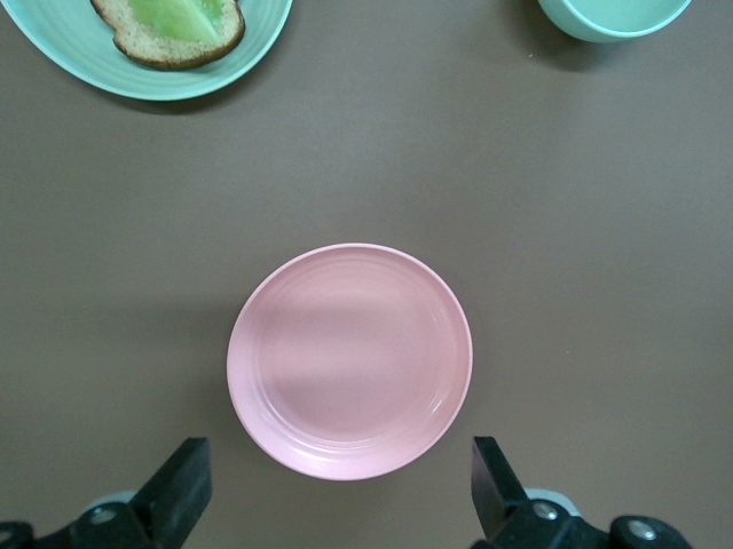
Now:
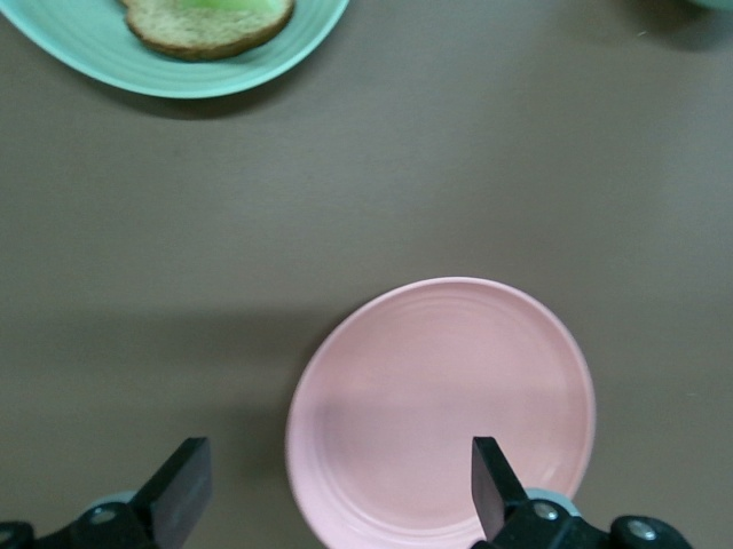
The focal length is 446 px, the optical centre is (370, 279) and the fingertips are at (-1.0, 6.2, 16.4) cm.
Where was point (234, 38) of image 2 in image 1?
[195, 54]
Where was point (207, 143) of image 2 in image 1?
[176, 135]
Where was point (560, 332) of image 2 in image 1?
[449, 294]
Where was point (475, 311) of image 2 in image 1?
[382, 273]
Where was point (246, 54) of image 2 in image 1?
[206, 66]
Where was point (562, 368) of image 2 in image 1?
[451, 323]
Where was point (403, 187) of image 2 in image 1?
[329, 171]
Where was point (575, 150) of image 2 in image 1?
[473, 147]
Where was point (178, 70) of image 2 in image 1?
[154, 77]
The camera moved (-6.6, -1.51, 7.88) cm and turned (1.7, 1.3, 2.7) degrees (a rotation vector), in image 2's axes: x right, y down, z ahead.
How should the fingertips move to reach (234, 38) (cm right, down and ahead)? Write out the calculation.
In image 1: (195, 54)
Lens distortion: small
Without the rotation = (195, 54) rotated by (-1.7, -1.3, -2.7) degrees = (176, 77)
Shift in x = 176 − 234 = -58 px
Pixels from centre = 176 − 370 = -194 px
Depth = (focal length × move right − pixels from centre × move ahead) ÷ shift = (446 × (-6.6) − (-194) × 7.88) ÷ (-58) = (-2943.6 − (-1528.72)) ÷ (-58) = -1414.88 ÷ (-58) = 24.4 cm
Right of the camera ≈ -7.5 cm
Down from the camera ≈ -13.4 cm
From the fingertips = (right, down, depth) − fingertips = (-7.5, -13.4, 24.4) − (-1.0, 6.2, 16.4) = (-6.5, -19.6, 8.0) cm
Would the fingertips close on that exact spot? no
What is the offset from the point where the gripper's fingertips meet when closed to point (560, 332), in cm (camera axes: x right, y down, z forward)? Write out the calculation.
In image 1: (449, 294)
Lens distortion: small
Without the rotation = (449, 294) rotated by (-1.7, -1.3, -2.7) degrees = (440, 304)
Shift in x = 440 − 560 = -120 px
Pixels from centre = 440 − 370 = 70 px
Depth = (focal length × move right − pixels from centre × move ahead) ÷ shift = (446 × (-6.6) − 70 × 7.88) ÷ (-120) = (-2943.6 − 551.6) ÷ (-120) = -3495.2 ÷ (-120) = 29.1 cm
Right of the camera = (x − centre x) × depth ÷ focal length = (560 − 370) × 29.1 ÷ 446 = 12.4 cm
Down from the camera = (y − centre y) × depth ÷ focal length = (332 − 279) × 29.1 ÷ 446 = 3.5 cm
From the fingertips = (right, down, depth) − fingertips = (12.4, 3.5, 29.1) − (-1.0, 6.2, 16.4) = (13.4, -2.7, 12.7) cm
Would the fingertips close on that exact spot? no
